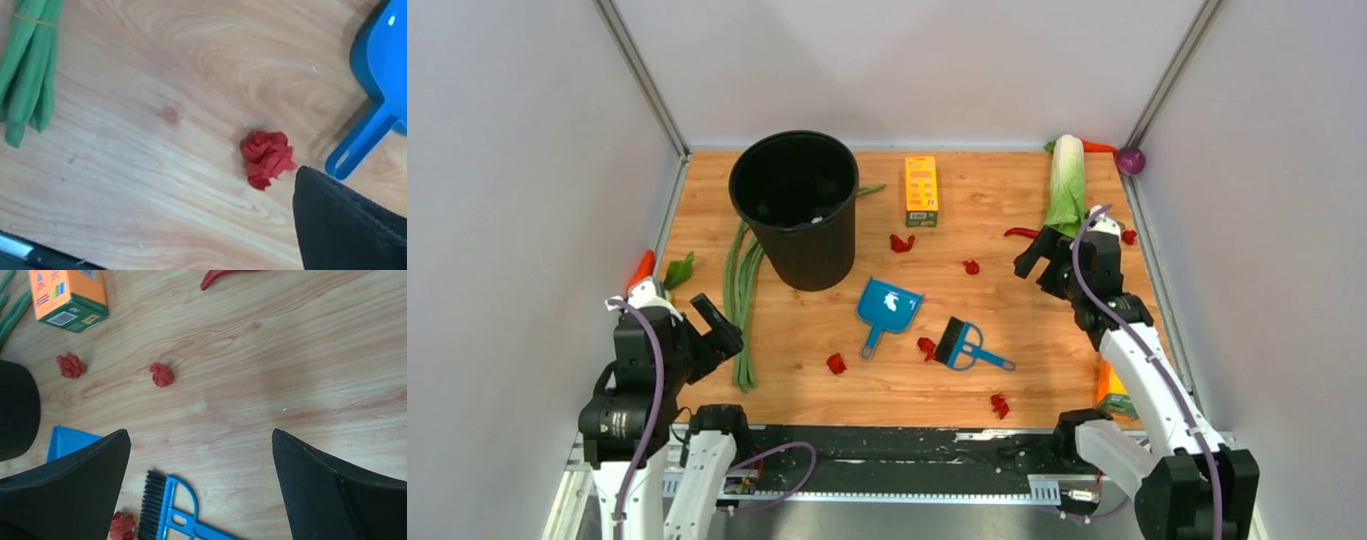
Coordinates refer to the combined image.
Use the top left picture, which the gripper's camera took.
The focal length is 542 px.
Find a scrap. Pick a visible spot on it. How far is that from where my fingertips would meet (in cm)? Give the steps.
Where the fingertips would meet: at (137, 174), depth ≈ 14.9 cm
Scrap: at (267, 157), depth ≈ 38.3 cm
Forward = object depth − fingertip depth = 38.3 − 14.9 = 23.4 cm
Right of the fingertips ≈ 9.0 cm
Down from the fingertips ≈ 1.5 cm
Distance = √(forward² + right² + down²) = √(23.4² + 9.0² + 1.5²) = 25.1 cm
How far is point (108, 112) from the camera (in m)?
0.37
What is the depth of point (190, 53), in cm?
38.4
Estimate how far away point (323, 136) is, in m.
0.43
